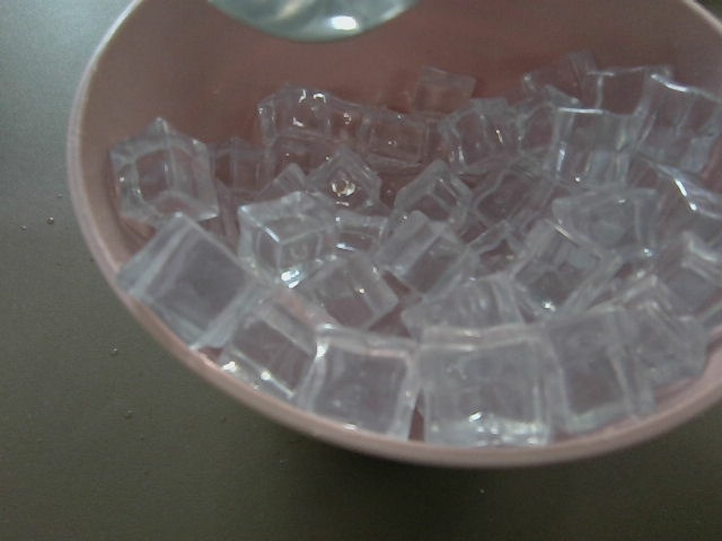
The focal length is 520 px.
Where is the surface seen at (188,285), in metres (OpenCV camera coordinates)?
(-0.041, 0.003, 0.124)

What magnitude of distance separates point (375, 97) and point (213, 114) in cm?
7.4

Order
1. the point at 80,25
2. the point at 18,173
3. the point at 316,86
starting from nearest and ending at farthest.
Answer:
the point at 316,86, the point at 18,173, the point at 80,25

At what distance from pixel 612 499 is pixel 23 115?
321 millimetres

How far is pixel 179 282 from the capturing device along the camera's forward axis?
12.3 cm

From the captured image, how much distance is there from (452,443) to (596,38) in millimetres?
173

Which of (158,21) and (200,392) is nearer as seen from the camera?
(158,21)

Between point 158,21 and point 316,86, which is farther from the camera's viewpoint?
point 316,86

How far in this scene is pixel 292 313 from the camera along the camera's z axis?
127 mm

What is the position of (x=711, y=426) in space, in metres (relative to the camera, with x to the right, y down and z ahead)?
(0.135, 0.059, 0.202)

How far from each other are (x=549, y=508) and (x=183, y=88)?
19.9 centimetres

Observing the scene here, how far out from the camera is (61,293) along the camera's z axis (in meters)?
0.220

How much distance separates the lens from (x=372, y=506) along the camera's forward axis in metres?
0.183

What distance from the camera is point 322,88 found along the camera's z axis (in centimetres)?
23.0

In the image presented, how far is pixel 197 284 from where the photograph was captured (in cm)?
12.5

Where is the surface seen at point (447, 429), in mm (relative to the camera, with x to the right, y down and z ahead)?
(18, 34, 113)

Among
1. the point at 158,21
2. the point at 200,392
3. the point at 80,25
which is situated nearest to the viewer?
the point at 158,21

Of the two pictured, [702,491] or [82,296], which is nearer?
[702,491]

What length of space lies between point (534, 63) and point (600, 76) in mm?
34

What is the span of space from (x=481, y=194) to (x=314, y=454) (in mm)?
120

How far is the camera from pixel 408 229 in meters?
0.203

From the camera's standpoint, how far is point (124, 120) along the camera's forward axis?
0.541 feet

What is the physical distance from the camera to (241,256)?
16.8 centimetres
